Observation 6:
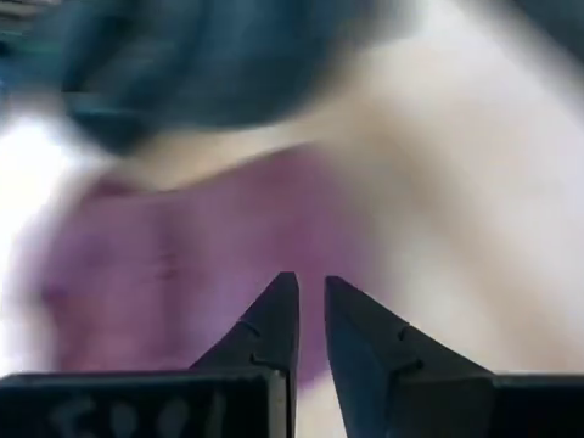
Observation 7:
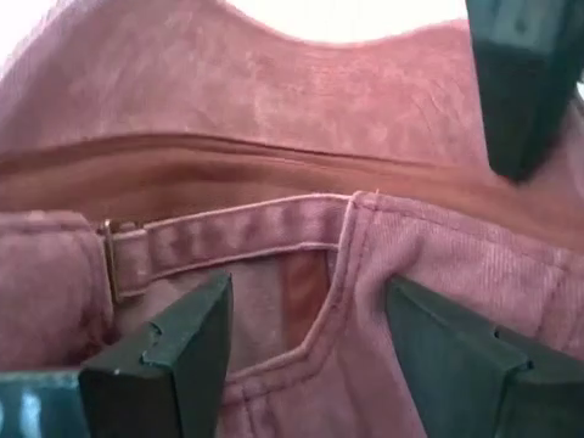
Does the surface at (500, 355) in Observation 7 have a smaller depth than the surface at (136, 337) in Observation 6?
yep
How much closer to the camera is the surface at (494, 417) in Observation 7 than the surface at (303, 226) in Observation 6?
16.0 centimeters
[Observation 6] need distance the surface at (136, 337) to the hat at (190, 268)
5.2 centimeters
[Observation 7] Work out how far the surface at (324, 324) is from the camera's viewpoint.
11.1 centimeters
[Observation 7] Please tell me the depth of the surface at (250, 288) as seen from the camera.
11.5 centimeters
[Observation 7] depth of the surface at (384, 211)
11.3 centimeters
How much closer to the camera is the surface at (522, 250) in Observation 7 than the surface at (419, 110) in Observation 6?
11.3 centimeters
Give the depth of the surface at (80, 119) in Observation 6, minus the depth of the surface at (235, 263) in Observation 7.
17.9 centimeters
